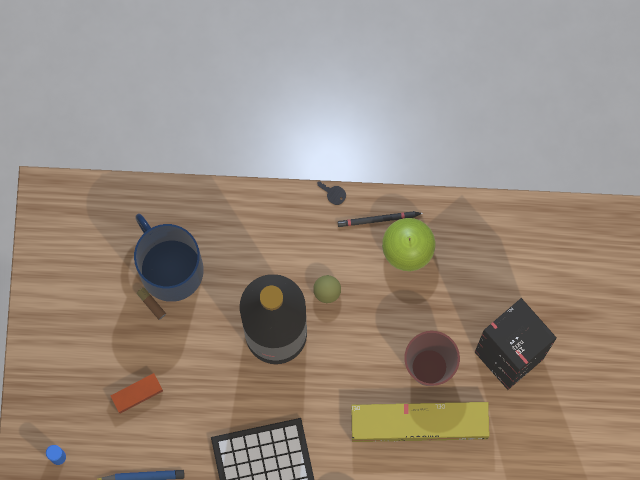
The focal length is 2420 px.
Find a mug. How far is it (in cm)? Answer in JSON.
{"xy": [168, 261], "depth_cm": 345.5}
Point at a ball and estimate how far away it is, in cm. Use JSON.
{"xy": [327, 289], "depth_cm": 341.1}
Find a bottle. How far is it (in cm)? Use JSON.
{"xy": [274, 318], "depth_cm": 316.7}
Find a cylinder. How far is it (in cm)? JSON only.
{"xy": [55, 454], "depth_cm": 334.7}
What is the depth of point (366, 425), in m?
3.374
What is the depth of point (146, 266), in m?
3.454
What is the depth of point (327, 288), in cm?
341.1
